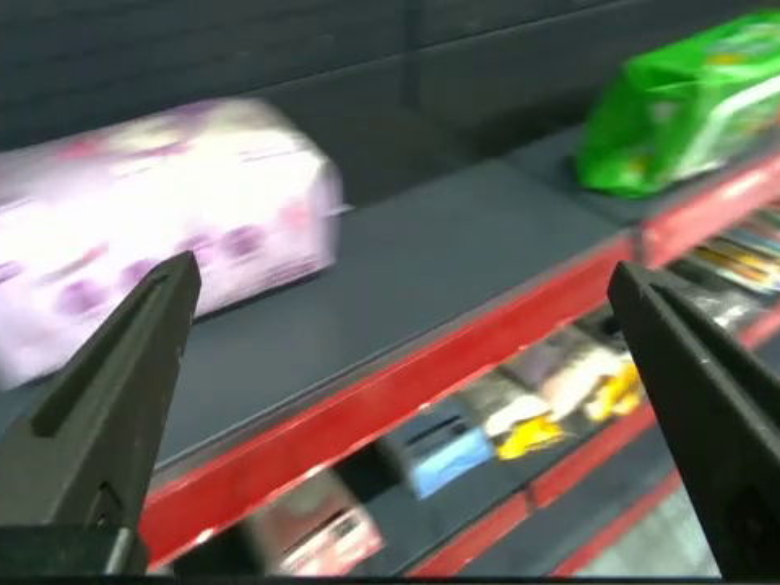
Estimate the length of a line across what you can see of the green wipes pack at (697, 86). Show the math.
Physical span ≈ 10.3 cm
Edges: (679, 41), (727, 157)
Span in pixels = sqrt((727 - 679)^2 + (157 - 41)^2) = 126 px
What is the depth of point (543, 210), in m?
0.442
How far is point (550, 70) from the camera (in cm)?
68.1
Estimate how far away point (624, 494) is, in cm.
108.2
